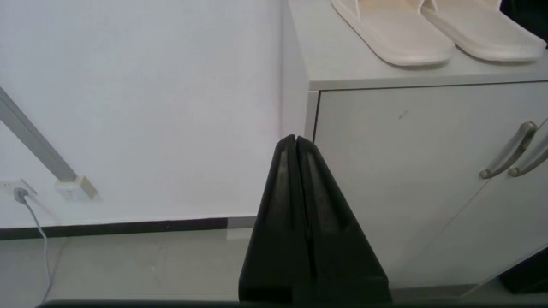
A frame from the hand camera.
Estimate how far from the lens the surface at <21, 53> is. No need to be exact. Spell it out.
Forty-six centimetres.
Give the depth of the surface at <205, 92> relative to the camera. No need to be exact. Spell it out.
Fifty-three centimetres.
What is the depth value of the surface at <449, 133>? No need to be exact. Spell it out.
Twenty-eight centimetres.
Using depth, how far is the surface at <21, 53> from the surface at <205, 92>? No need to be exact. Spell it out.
Thirty centimetres.
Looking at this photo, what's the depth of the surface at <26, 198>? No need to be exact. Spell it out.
Seventy-three centimetres.
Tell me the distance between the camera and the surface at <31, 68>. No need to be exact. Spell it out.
Forty-eight centimetres.
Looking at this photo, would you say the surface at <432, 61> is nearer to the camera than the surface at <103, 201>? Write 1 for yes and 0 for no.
1
